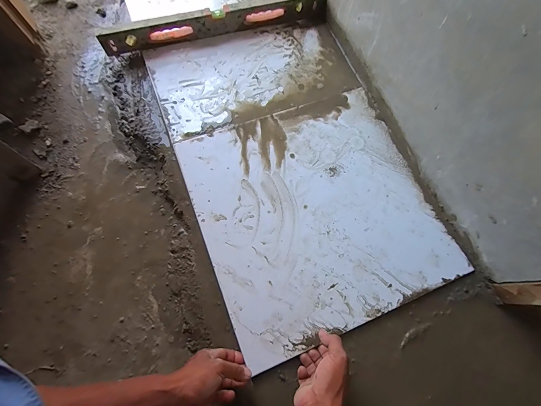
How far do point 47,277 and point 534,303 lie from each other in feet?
2.980

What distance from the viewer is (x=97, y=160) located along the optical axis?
62.4 cm

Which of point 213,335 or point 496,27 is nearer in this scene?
point 496,27

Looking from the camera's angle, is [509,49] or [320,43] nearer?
[509,49]

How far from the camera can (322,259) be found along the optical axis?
545 millimetres

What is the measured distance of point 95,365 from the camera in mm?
499

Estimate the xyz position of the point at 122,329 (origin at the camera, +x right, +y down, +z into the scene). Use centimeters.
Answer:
(-28.8, 24.5, 52.2)

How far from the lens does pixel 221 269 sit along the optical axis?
52.4 centimetres

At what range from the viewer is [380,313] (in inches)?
20.37

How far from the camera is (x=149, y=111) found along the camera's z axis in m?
0.628

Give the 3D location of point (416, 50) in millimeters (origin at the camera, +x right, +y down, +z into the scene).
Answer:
(275, -289, 507)

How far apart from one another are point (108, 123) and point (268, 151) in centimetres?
39.9

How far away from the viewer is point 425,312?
0.530 metres

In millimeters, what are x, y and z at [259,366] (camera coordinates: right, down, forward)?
(-20, 290, 477)

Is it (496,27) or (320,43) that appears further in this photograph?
(320,43)

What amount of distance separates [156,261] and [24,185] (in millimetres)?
346

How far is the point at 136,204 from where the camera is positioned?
1.949 ft

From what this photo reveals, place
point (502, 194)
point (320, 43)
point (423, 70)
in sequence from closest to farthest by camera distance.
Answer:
point (502, 194)
point (423, 70)
point (320, 43)

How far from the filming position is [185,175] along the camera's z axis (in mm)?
583

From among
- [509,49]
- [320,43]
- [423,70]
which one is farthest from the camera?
[320,43]

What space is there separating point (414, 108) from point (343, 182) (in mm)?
207

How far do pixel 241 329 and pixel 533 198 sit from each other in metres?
0.520

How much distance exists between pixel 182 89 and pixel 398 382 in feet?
2.515
